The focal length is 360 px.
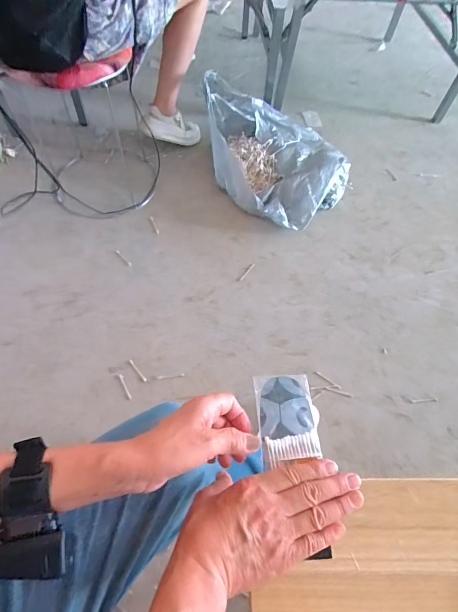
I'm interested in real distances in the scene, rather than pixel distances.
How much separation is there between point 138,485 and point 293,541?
5.89 inches

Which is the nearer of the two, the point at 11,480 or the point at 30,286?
the point at 11,480

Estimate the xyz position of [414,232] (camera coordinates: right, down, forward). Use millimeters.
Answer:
(637, -251, 1223)

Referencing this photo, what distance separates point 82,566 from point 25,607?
4.9 centimetres

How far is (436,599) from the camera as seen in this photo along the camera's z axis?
0.321 metres

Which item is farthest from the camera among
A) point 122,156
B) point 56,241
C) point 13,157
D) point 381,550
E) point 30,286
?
point 122,156

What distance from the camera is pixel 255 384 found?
42.0cm

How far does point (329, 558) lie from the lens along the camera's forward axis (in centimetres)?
33.3

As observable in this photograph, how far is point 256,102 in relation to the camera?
4.021 feet

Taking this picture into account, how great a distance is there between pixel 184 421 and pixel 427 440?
0.800m

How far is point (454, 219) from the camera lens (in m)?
1.260

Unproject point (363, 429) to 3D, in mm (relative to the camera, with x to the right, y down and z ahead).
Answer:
(336, 309, 886)

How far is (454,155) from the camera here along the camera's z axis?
1413mm

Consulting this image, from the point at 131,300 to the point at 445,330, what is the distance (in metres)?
0.934

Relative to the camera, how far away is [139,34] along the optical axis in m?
0.895

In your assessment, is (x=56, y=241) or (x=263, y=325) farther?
(x=56, y=241)

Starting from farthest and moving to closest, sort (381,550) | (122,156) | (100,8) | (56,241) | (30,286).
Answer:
(122,156) → (56,241) → (30,286) → (100,8) → (381,550)

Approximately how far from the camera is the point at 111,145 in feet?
4.758

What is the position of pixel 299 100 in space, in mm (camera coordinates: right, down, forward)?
(302, -877, 1520)

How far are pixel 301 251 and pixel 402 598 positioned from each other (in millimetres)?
954

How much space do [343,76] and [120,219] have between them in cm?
119.2

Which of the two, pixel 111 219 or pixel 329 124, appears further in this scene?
pixel 329 124

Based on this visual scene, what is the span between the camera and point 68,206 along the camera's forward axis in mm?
1201
